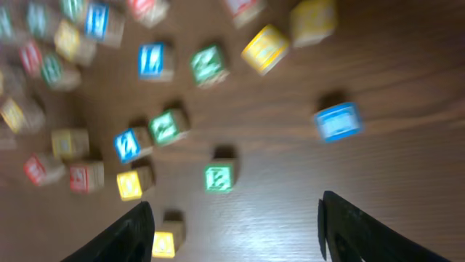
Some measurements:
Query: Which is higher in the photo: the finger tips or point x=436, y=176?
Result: point x=436, y=176
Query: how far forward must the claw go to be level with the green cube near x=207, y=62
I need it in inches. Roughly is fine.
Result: about 7in
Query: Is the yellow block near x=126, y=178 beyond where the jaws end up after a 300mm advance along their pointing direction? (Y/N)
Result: N
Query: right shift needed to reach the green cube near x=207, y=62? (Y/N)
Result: N
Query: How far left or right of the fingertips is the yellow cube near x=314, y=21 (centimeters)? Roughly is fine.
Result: 8cm to the right
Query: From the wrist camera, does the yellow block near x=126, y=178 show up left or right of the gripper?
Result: left
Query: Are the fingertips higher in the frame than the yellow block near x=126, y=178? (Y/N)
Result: N
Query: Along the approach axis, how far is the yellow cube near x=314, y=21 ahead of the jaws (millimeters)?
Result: about 176mm
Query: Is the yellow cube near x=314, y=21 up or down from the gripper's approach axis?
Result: up
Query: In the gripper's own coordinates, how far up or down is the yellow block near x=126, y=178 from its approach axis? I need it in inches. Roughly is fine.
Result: 4in down
